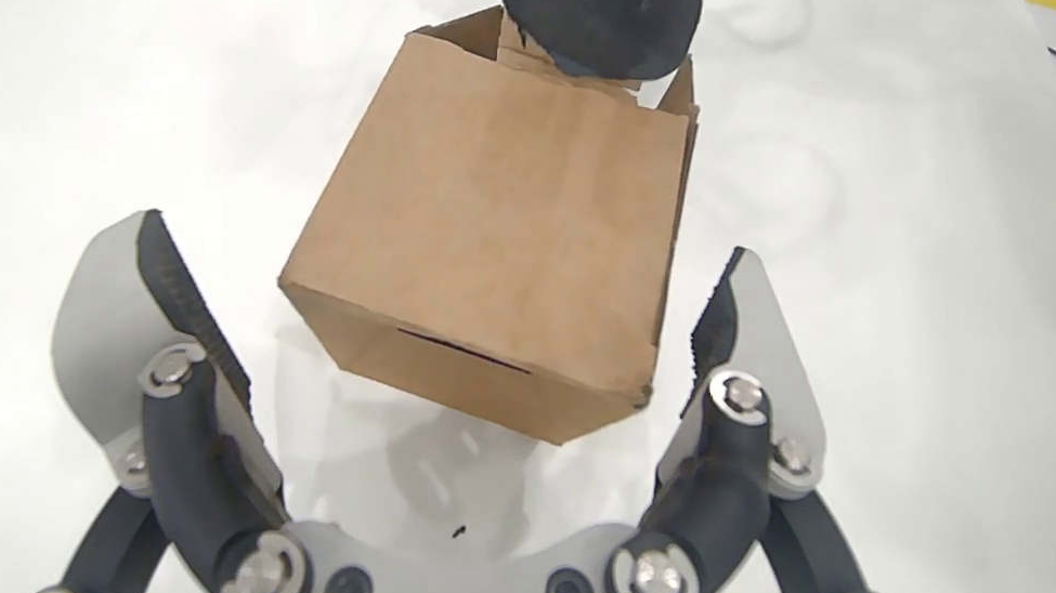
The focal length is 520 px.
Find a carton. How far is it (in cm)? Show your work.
Pixel: (484, 249)
Endpoints: (335, 170), (668, 266)
Span in the image = √((668 − 335)² + (266 − 170)²) = 347 px
Physical span ≈ 8.3 cm
Distance = focal length × physical span / span in the image = 520 × 8.3 / 347 = 12.4 cm
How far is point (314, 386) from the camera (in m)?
0.173
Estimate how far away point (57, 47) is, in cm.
23.7
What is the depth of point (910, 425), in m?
0.182
